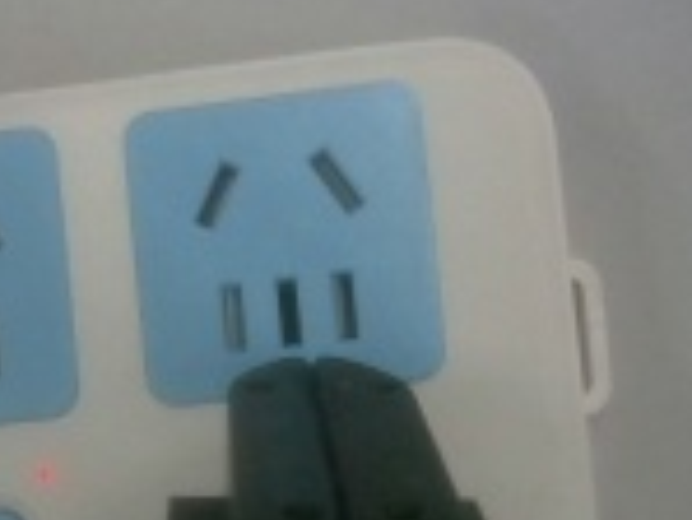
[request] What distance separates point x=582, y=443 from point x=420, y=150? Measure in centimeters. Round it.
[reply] Approximately 4 cm.
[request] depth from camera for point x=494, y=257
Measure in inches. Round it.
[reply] Approximately 5 in.
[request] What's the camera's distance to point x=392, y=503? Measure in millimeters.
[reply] Approximately 77 mm.
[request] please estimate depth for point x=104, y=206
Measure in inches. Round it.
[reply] Approximately 5 in.
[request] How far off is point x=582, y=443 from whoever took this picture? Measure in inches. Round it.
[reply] Approximately 5 in.
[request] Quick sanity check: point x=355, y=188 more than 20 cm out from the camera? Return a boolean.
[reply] False
